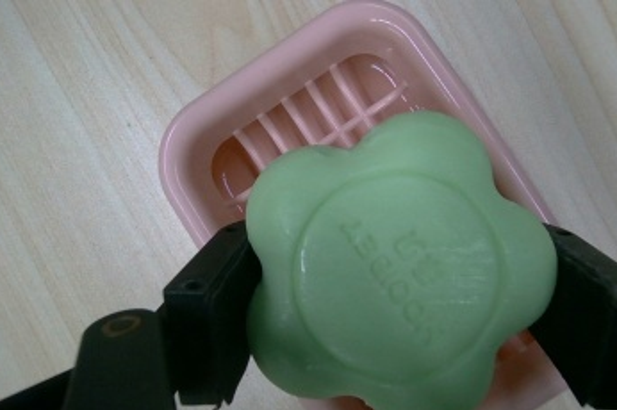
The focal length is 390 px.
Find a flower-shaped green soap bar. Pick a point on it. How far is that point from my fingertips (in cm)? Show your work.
Where the fingertips would meet: at (383, 236), depth ≈ 11.2 cm
Flower-shaped green soap bar: at (409, 261), depth ≈ 7.0 cm
Ahead = object depth − fingertip depth = 7.0 − 11.2 = -4.2 cm
Right of the fingertips ≈ 0.1 cm
Down from the fingertips ≈ 0.2 cm
Distance = √(ahead² + right² + down²) = √((-4.2)² + 0.1² + 0.2²) = 4.2 cm
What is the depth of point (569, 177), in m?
0.13
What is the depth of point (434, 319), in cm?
7.0
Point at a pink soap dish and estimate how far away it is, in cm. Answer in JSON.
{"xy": [359, 70], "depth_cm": 11.3}
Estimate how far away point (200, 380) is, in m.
0.07
